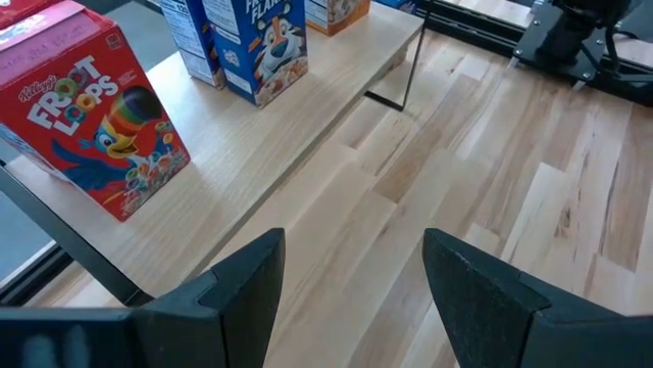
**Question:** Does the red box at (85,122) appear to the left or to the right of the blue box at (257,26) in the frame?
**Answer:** Left.

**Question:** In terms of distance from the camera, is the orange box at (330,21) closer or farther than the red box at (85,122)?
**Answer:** Farther.

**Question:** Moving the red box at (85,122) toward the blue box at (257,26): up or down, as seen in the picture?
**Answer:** Up.

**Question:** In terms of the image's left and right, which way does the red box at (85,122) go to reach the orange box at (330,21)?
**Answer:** Right.

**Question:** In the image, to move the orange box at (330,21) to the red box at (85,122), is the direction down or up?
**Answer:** Down.

